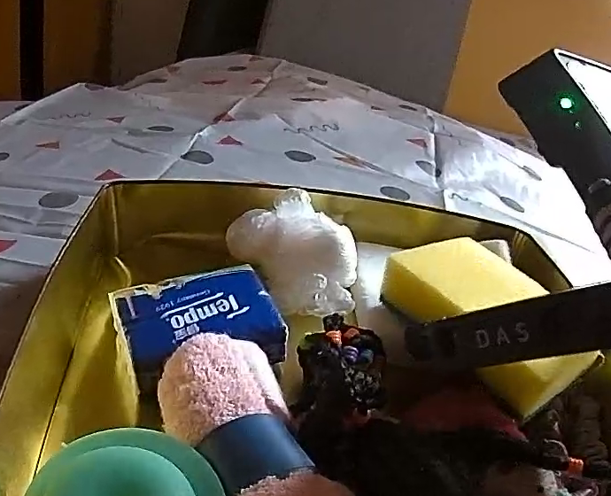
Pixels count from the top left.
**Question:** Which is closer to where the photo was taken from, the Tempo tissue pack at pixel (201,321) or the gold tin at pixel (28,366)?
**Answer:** gold tin

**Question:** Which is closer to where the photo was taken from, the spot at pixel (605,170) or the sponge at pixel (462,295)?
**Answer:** spot at pixel (605,170)

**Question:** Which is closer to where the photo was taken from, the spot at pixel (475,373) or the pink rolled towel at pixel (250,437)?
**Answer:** pink rolled towel at pixel (250,437)

